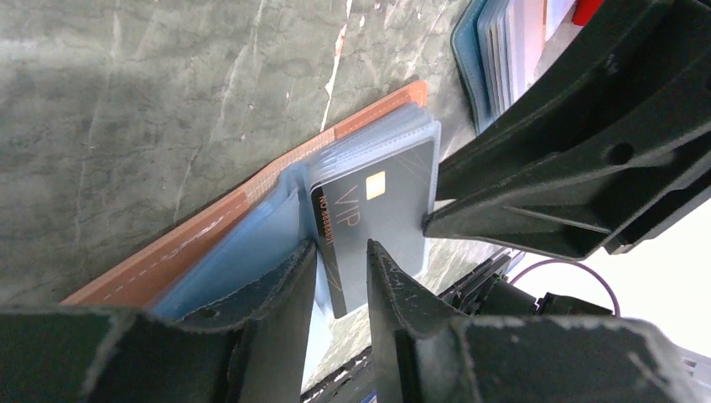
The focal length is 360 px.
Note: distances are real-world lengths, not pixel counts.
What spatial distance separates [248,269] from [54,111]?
0.222 ft

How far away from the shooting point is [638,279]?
605 mm

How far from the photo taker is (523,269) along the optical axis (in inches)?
26.70

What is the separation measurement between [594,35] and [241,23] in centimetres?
14.0

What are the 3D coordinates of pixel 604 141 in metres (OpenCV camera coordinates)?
(0.094, -0.023, 0.134)

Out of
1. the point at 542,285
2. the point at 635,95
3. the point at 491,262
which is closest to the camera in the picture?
the point at 635,95

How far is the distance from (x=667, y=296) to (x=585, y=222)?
1.983 feet

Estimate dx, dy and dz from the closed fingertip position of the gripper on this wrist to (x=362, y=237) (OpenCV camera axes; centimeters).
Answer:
(1.0, -0.3, 0.7)

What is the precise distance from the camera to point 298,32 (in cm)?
10.7

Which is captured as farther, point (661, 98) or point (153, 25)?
point (661, 98)

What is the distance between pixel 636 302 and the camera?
611 millimetres

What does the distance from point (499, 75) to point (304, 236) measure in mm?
149

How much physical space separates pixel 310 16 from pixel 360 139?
47 mm

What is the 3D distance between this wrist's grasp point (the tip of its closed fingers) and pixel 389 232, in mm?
27

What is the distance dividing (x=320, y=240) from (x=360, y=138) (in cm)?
4.2

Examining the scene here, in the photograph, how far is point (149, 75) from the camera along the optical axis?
8.2 cm

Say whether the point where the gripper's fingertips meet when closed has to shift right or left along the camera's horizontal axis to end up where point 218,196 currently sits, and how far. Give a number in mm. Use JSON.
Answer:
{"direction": "left", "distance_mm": 35}

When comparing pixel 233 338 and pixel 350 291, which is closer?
pixel 233 338

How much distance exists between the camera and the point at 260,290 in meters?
0.090

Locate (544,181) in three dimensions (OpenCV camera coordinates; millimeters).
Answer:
(76, -9, 144)

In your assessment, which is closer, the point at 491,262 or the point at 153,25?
the point at 153,25

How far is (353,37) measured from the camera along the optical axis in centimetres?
12.6

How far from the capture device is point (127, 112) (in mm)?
81

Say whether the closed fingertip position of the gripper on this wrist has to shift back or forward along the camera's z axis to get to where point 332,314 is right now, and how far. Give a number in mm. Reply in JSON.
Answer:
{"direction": "forward", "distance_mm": 26}

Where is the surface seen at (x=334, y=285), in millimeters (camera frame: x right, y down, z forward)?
(-9, 36, 161)

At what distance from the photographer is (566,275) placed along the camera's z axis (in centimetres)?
67.3

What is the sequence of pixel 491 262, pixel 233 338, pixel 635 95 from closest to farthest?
pixel 233 338, pixel 635 95, pixel 491 262
